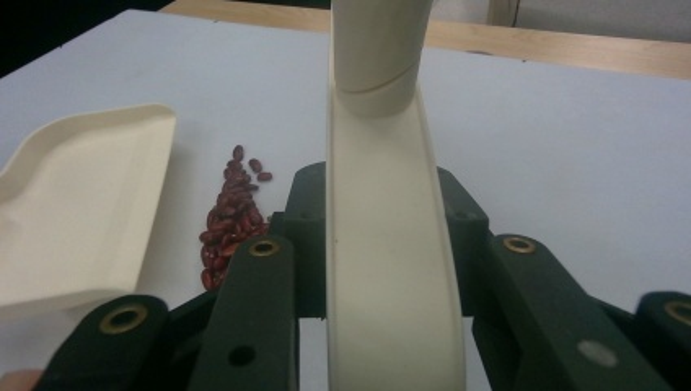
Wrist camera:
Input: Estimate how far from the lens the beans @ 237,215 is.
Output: Its depth is about 24.9 centimetres.
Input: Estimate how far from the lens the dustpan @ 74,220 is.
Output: Its depth is about 23.0 centimetres.
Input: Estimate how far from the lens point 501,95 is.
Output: Its depth is about 30.0 centimetres.
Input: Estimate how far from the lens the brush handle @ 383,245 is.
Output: Its depth is about 7.3 centimetres.
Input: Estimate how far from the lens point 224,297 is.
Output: Its depth is about 6.0 centimetres.
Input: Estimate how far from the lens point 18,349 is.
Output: Its depth is about 21.1 centimetres.
